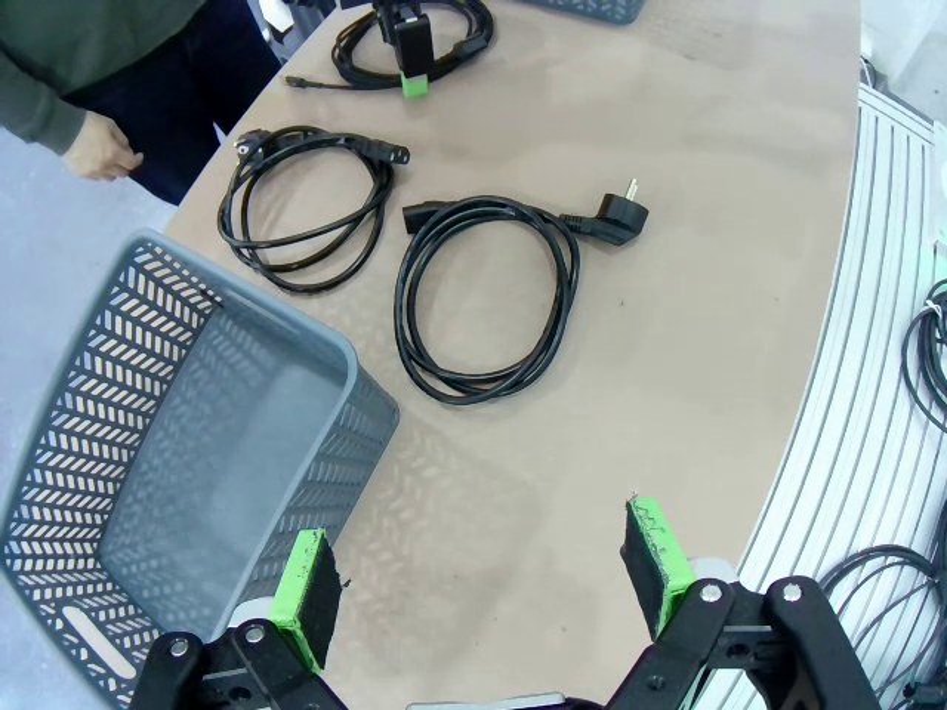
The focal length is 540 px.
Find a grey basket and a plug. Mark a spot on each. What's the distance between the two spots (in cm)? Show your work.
Grey basket: pixel (215, 425), depth ≈ 41.3 cm
Plug: pixel (619, 221), depth ≈ 38.5 cm
Difference across the image ≈ 36.3 cm
Depth difference = 41.3 − 38.5 = 2.8 cm
Distance = √(difference across the image² + depth difference²) = √(36.3² + 2.8²) = 36.4 cm
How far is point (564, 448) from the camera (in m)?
0.376
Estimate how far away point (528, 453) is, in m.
0.379
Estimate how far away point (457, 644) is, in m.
0.351
